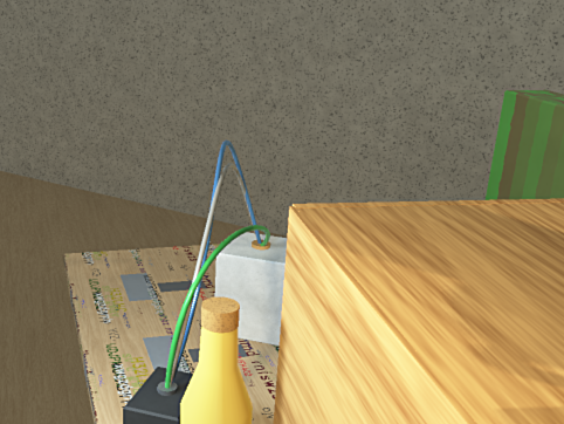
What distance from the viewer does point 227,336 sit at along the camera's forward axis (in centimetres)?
56.8

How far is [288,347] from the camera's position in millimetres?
574

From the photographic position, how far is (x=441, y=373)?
1.119 ft

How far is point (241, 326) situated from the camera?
0.996 m

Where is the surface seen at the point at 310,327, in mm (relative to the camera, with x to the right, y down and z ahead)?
(20, 81, 515)

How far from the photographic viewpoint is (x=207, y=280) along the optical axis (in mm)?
1184

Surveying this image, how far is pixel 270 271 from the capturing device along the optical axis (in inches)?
37.83

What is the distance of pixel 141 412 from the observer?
26.36 inches

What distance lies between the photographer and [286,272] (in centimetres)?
57.7

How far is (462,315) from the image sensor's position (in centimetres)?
40.2
